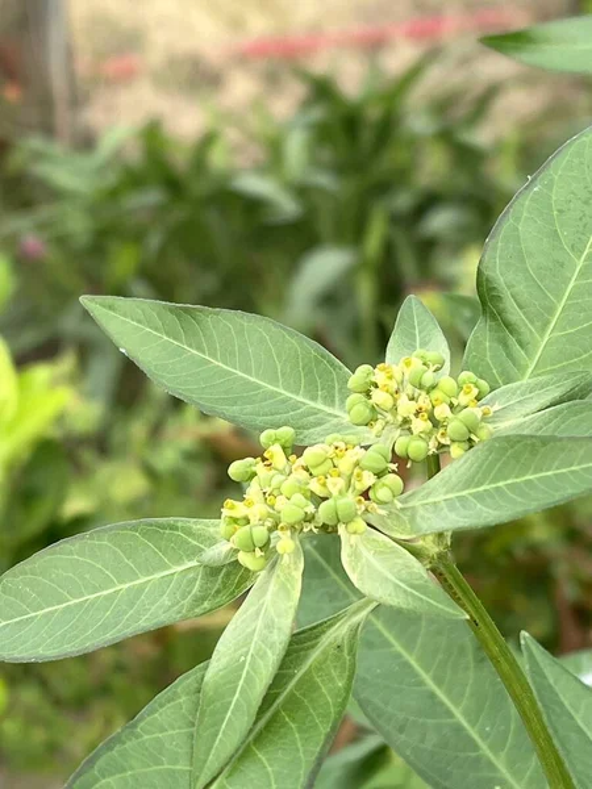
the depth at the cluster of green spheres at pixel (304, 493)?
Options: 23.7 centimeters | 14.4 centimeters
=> 23.7 centimeters
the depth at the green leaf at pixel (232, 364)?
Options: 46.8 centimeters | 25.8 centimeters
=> 25.8 centimeters
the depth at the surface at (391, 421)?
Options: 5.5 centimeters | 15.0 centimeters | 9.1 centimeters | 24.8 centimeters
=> 24.8 centimeters
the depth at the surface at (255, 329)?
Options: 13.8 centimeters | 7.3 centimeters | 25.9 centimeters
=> 25.9 centimeters
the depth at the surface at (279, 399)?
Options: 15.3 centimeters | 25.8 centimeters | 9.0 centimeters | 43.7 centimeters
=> 25.8 centimeters
